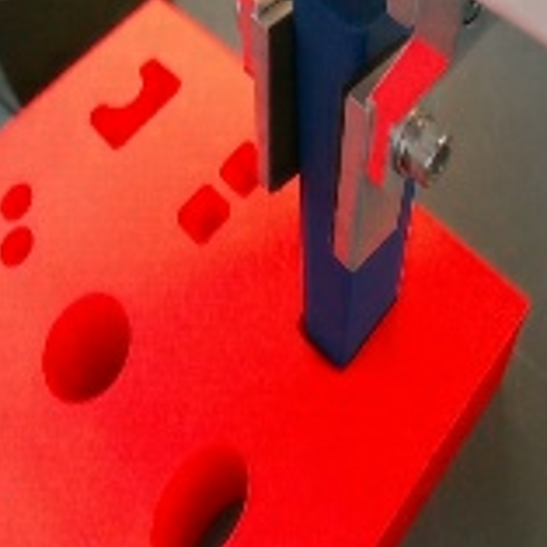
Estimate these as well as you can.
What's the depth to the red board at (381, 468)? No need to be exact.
176 millimeters
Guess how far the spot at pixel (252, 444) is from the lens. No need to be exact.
185 millimeters
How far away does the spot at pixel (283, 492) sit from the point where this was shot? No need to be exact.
177 millimeters
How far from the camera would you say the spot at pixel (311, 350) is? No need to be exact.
198 millimeters
